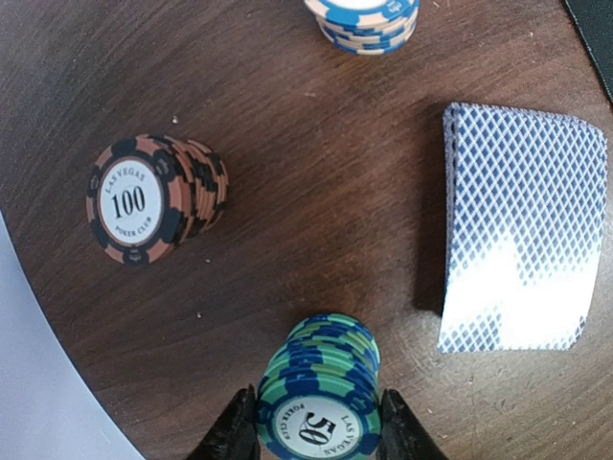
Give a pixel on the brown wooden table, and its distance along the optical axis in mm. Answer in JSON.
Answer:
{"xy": [287, 124], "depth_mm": 119}

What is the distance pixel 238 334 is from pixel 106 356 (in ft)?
0.290

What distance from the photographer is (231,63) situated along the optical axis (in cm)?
11.7

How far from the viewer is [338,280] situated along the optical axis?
125 millimetres

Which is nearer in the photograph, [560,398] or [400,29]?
[400,29]

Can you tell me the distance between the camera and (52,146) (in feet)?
0.440

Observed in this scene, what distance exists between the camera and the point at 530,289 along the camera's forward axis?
0.098 metres

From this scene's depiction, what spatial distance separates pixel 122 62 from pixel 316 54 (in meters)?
0.097

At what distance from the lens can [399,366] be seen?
0.128 metres

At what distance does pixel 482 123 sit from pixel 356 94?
0.048 meters

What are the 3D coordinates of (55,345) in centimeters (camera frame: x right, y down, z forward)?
(-16.9, 6.9, 15.5)

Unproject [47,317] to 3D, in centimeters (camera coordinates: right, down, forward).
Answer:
(-17.0, 5.0, 15.3)

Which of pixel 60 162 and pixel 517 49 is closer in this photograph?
pixel 517 49

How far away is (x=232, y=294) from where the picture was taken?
132 millimetres

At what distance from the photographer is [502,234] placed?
96 millimetres

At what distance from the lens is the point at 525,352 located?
0.120 metres

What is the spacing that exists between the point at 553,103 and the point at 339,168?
0.098m
